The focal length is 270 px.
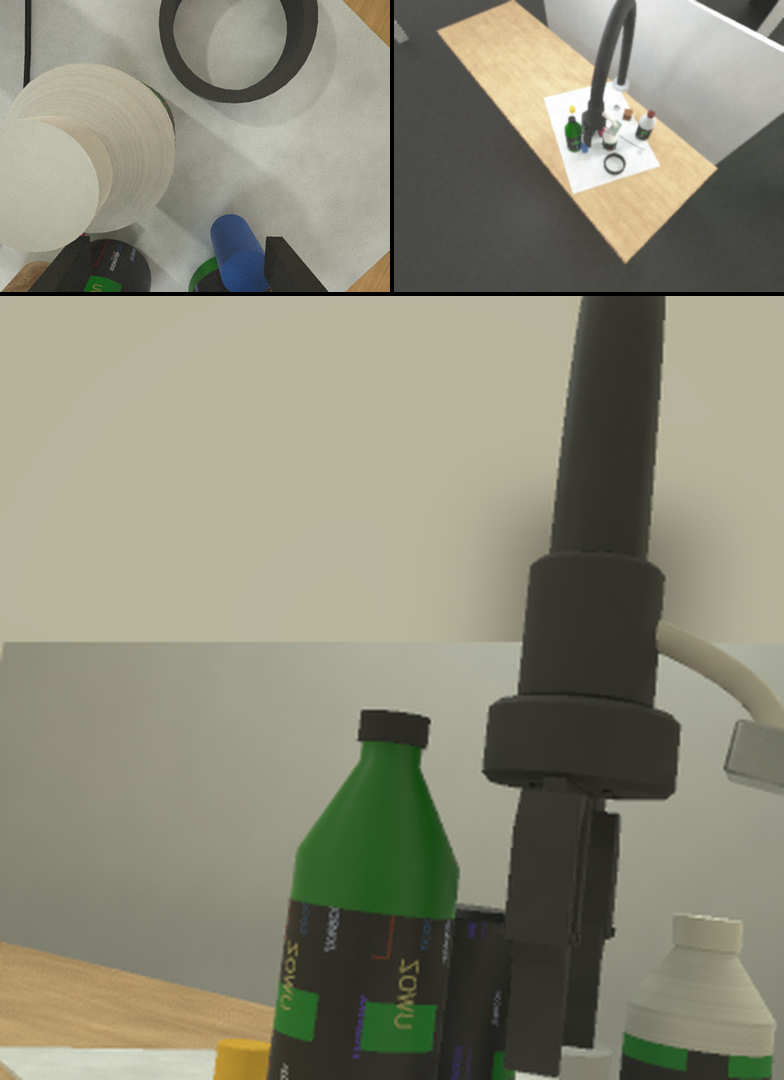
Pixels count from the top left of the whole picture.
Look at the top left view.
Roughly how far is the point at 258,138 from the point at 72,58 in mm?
140

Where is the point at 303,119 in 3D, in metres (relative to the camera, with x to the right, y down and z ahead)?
(0.075, -0.019, 0.194)

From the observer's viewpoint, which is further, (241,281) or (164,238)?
(164,238)

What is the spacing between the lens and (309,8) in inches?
6.23

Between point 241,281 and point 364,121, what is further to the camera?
point 364,121

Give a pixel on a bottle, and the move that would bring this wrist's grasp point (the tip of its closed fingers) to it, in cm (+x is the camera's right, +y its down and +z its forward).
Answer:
(66, 162), offset (-1.8, -5.1, -7.8)

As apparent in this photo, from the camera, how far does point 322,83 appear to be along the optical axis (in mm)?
191

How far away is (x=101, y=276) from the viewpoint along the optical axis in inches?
6.02

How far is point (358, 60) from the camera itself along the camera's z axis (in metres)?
0.190

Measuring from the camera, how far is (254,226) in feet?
0.672

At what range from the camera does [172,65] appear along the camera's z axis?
0.157m

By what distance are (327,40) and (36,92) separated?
0.182m

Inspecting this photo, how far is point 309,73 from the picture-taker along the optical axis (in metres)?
0.189

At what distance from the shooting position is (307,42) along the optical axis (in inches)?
6.36

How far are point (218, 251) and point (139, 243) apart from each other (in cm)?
6.5

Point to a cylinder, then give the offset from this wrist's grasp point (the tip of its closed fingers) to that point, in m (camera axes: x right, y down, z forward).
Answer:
(238, 255), offset (0.033, 0.007, 0.021)

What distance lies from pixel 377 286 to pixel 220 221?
0.142 meters

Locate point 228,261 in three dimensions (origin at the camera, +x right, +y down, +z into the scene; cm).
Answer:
(1.9, 6.6, 15.4)
